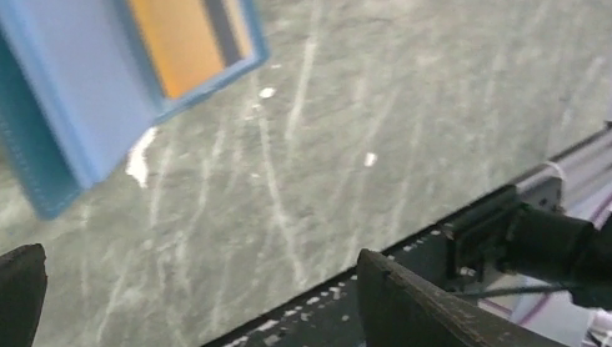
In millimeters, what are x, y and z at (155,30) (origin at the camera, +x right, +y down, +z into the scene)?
(-67, -64, 235)

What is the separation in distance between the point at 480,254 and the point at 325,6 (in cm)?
27.9

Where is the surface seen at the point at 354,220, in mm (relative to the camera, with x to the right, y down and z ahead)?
(31, 32, 379)

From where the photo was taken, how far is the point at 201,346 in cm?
30.0

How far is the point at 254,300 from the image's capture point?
324 mm

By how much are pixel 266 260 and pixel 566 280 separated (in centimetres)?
29.4

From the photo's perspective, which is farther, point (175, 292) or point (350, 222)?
point (350, 222)

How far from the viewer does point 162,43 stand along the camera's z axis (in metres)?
0.24

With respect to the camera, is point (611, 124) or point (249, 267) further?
point (611, 124)

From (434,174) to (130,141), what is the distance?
11.01 inches

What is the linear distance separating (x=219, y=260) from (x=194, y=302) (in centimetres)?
2.7

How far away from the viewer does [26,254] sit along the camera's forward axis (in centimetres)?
12.6

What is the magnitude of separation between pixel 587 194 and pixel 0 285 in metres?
0.70

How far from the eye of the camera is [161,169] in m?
0.26

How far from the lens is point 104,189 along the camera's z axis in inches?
9.47

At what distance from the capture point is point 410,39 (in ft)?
1.27

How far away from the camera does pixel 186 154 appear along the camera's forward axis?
271 millimetres

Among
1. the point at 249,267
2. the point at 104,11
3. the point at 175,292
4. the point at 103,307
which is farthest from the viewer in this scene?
the point at 249,267

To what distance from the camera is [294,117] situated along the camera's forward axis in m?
0.32

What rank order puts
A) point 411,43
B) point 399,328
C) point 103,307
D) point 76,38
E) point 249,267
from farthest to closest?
1. point 411,43
2. point 249,267
3. point 103,307
4. point 76,38
5. point 399,328

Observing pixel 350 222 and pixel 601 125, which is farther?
pixel 601 125

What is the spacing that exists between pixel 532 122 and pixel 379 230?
9.12 inches

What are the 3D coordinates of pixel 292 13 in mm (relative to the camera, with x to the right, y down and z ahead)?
(-8, -89, 306)
